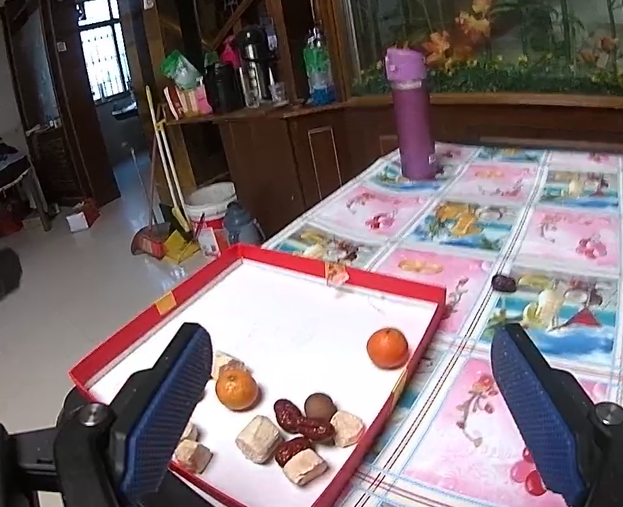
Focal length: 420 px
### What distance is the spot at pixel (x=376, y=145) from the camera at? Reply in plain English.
It's roughly 1.6 m from the lens.

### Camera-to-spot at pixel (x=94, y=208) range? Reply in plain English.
That's 3.3 m.

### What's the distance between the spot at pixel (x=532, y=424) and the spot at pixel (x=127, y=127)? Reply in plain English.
Approximately 5.0 m.

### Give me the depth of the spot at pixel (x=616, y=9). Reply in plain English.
Its depth is about 0.9 m.

